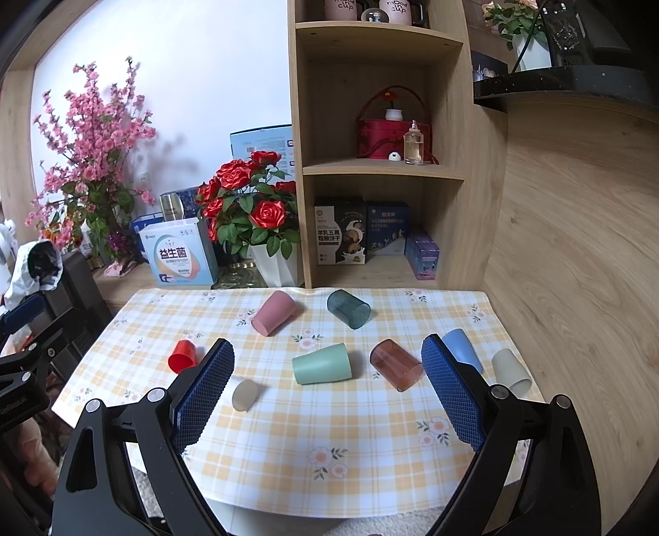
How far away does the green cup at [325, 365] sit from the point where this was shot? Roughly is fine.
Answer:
45 cm
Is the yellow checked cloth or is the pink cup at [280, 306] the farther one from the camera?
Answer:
the pink cup
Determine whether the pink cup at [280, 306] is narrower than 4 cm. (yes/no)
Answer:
no
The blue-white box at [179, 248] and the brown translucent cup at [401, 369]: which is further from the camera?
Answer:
the blue-white box
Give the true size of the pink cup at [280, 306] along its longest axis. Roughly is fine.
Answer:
12 cm
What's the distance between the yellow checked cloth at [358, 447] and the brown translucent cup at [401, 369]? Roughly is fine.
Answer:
16 cm
